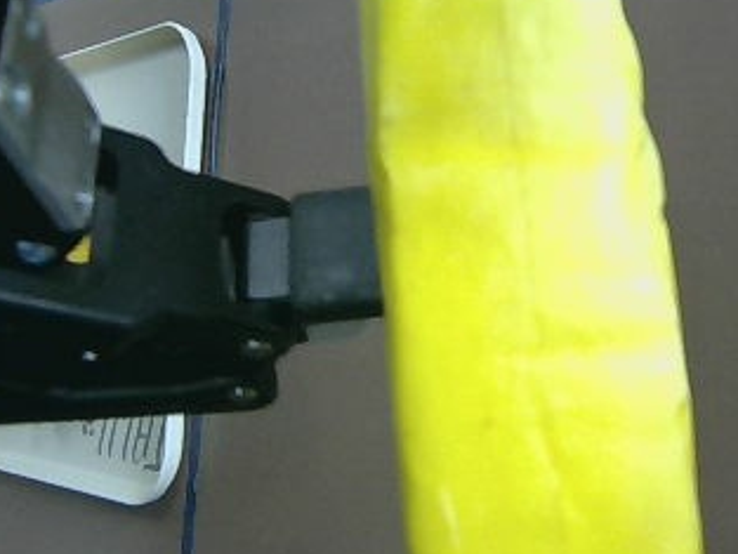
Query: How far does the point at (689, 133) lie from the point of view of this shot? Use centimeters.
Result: 37.4
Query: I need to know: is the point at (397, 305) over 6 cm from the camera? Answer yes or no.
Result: Yes.
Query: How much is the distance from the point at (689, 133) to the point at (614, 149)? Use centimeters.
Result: 27.5
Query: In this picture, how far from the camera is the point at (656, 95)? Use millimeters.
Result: 385
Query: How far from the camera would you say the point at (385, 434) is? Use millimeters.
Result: 483
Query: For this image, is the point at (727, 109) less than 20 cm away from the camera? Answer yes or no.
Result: No.
